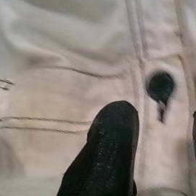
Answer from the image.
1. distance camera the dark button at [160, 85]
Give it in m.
Approximately 0.136 m
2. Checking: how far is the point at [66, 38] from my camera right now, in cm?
Approximately 17.6 cm
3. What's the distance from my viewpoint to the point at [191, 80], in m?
Approximately 0.132 m
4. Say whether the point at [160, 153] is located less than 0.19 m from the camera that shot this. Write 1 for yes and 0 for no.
1
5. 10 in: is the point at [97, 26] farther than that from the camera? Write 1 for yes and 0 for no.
0
